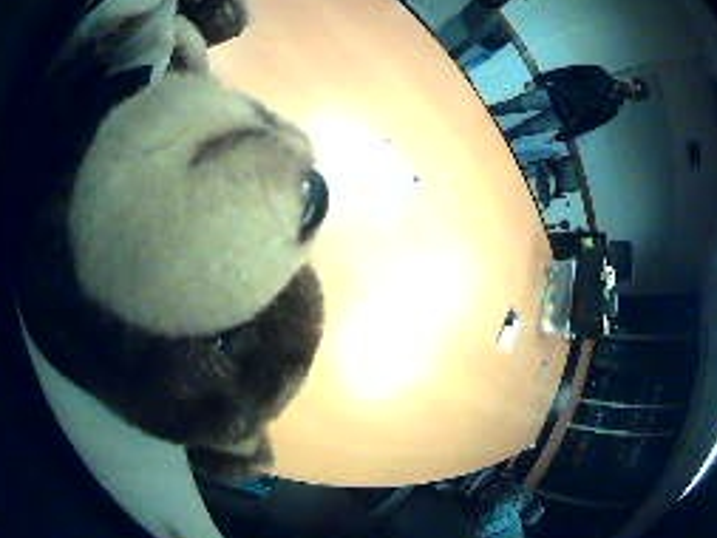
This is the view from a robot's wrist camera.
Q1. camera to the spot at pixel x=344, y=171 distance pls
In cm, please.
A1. 41.2 cm.

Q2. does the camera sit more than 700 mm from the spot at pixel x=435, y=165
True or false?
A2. False.

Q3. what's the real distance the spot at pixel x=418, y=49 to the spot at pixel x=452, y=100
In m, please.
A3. 0.236 m.

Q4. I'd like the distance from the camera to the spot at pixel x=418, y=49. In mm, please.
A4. 486 mm.

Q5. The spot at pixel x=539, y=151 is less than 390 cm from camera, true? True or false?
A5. True.

